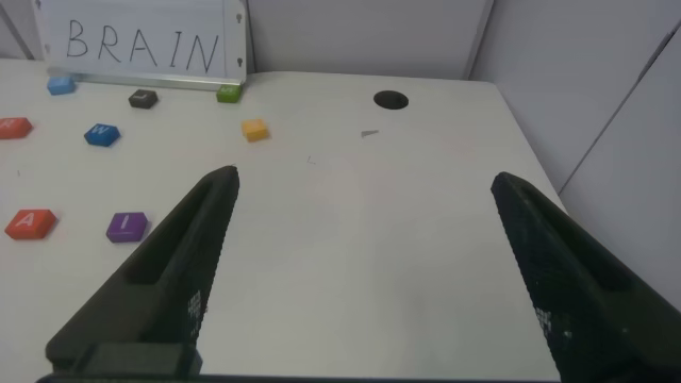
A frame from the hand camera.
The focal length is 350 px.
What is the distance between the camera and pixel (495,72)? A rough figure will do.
about 25 inches
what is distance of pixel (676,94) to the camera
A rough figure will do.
about 13 inches
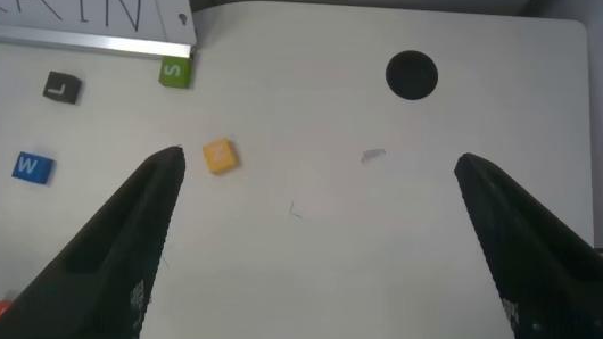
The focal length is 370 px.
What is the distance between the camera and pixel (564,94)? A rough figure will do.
about 17 inches
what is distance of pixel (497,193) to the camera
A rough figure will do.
about 4 inches
